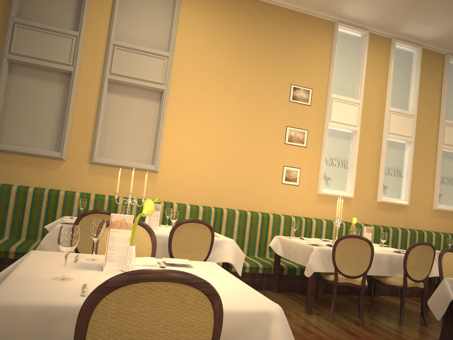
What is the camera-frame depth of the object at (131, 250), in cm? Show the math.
Edges: (149, 199), (126, 271)
Physical size parallel to the image plane ≈ 38.1 cm
Size in pixels = sqrt((149 - 126)^2 + (271 - 199)^2) = 76 px
Focal length ≈ 390 px
Distance = focal length * physical size / size in pixels = 390 * 38.1 / 76 = 195.5 cm
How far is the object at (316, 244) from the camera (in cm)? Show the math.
Edges: (307, 243), (323, 244)
Physical size parallel to the image plane ≈ 19.9 cm
Size in pixels = sqrt((323 - 307)^2 + (244 - 243)^2) = 16 px
Distance = focal length * physical size / size in pixels = 390 * 19.9 / 16 = 485.1 cm
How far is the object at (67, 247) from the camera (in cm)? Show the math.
Edges: (70, 224), (63, 280)
Physical size parallel to the image plane ≈ 24.1 cm
Size in pixels = sqrt((70 - 63)^2 + (280 - 224)^2) = 56 px
Distance = focal length * physical size / size in pixels = 390 * 24.1 / 56 = 167.8 cm
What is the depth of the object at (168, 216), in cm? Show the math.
Edges: (171, 208), (166, 226)
Physical size parallel to the image plane ≈ 22.7 cm
Size in pixels = sqrt((171 - 166)^2 + (226 - 208)^2) = 19 px
Distance = focal length * physical size / size in pixels = 390 * 22.7 / 19 = 465.9 cm
